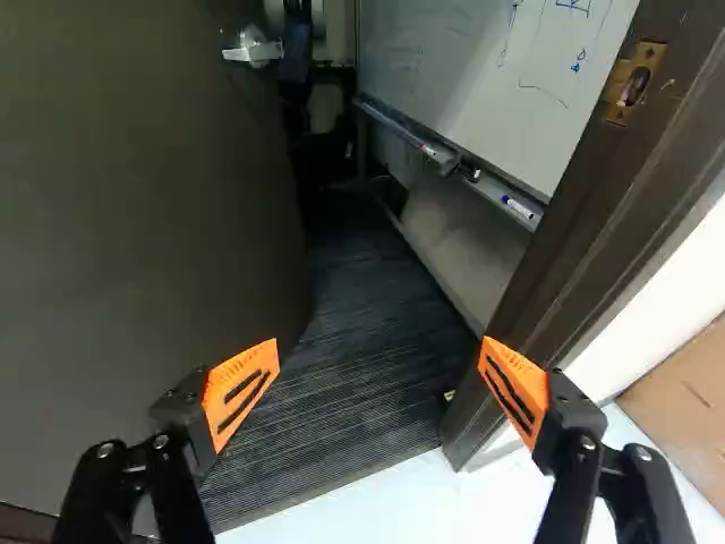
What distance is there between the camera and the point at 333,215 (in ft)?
6.594

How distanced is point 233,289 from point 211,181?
27.3 centimetres

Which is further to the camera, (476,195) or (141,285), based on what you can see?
(476,195)

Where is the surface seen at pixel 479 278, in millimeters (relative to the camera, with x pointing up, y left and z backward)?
(21, -477, -1201)

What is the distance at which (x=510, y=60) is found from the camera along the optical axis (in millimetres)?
719

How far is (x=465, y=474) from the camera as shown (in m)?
0.849

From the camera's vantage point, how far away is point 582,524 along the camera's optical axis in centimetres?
7.8

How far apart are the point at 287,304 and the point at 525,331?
2.679 feet

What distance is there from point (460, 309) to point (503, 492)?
70.9cm

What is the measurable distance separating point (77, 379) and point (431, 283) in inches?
53.47

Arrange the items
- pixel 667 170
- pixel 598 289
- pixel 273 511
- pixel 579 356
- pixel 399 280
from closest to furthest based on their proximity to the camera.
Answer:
pixel 667 170 → pixel 598 289 → pixel 579 356 → pixel 273 511 → pixel 399 280

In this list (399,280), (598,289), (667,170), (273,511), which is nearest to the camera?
(667,170)

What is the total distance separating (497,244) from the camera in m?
1.055

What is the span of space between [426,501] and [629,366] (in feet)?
2.226

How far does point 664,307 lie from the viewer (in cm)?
44.5

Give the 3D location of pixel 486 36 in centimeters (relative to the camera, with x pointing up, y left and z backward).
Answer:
(71.4, -33.1, -77.0)

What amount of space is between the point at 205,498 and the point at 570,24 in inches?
59.76

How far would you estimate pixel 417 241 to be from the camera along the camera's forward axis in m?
1.682

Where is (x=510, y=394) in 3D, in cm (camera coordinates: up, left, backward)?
(-5.9, -7.3, -14.3)

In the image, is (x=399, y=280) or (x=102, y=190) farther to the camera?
(x=399, y=280)

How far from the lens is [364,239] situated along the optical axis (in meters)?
1.795

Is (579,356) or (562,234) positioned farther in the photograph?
(579,356)

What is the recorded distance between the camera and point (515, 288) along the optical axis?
445 millimetres
